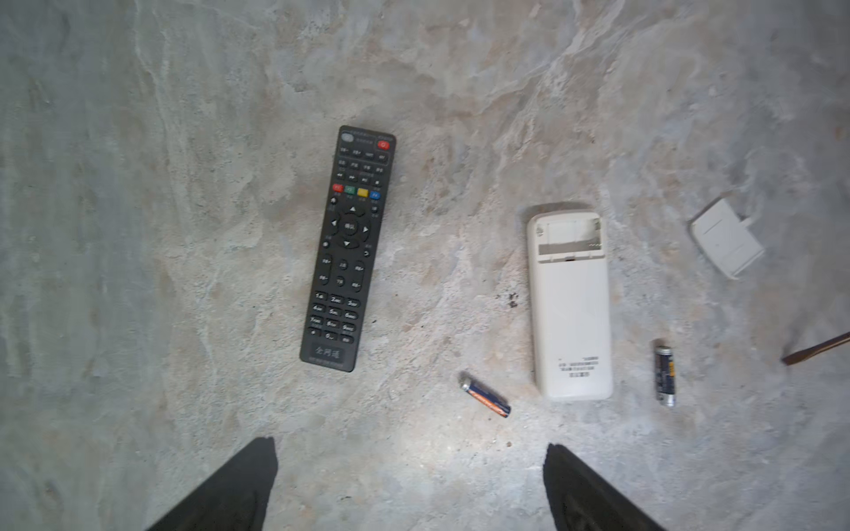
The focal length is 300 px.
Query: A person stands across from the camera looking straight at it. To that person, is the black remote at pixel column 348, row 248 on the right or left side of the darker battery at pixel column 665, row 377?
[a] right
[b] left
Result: a
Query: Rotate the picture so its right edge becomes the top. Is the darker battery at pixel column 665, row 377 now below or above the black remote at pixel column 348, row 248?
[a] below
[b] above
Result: b
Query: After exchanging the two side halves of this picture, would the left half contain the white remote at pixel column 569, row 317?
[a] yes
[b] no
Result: a
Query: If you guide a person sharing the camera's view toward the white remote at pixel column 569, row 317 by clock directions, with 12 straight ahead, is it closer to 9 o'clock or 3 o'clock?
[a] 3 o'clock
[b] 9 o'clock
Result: a
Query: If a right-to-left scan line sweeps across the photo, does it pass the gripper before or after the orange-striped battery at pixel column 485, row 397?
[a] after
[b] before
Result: a
